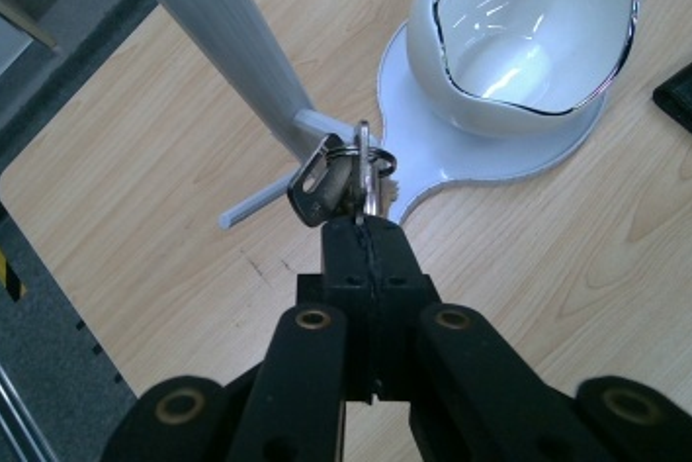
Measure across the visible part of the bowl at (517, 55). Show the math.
Real size ≈ 12.3 cm
Edges: (409, 64), (622, 64)
Size in the image = 622 - 409 = 213 px
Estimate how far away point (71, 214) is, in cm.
40.2
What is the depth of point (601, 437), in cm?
5.2
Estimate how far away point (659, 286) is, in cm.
27.8
